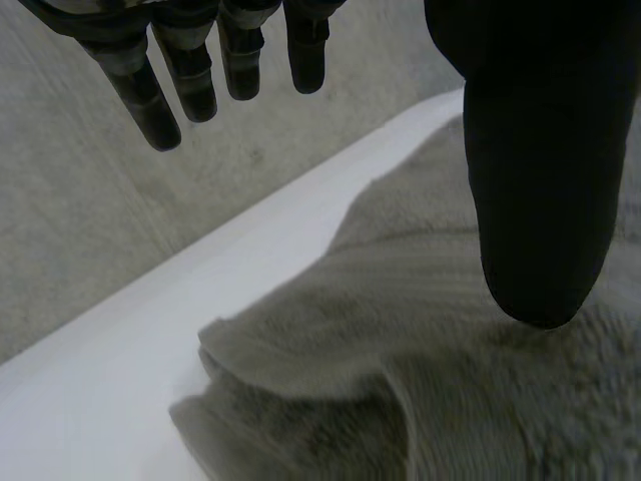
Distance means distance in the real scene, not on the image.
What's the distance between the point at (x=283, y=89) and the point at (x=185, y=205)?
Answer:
I'd say 28.1 cm.
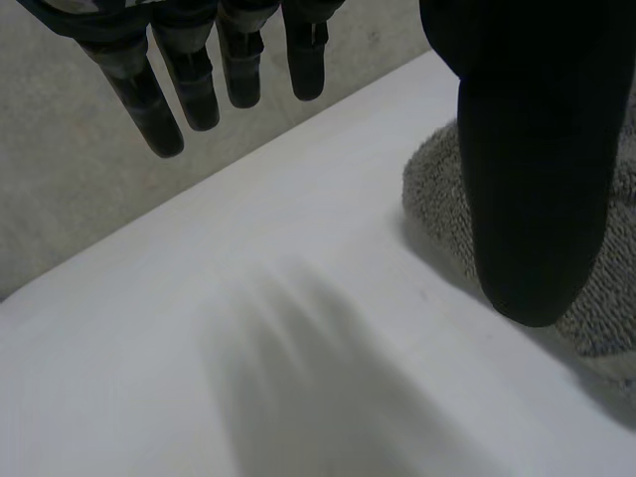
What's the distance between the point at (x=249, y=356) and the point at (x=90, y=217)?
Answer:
I'd say 48.6 cm.
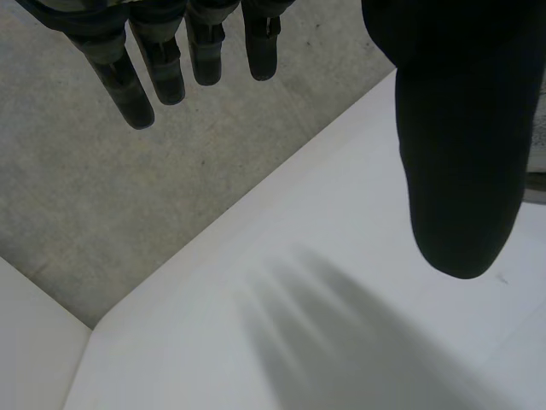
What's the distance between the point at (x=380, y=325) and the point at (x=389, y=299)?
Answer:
I'd say 2.1 cm.
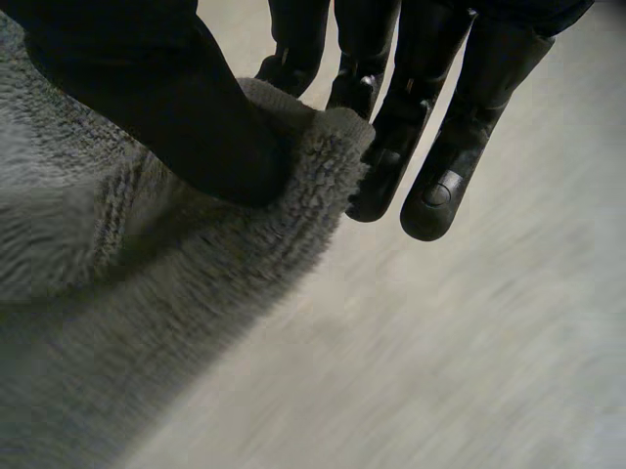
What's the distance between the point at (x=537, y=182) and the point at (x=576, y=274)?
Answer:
I'd say 18.2 cm.
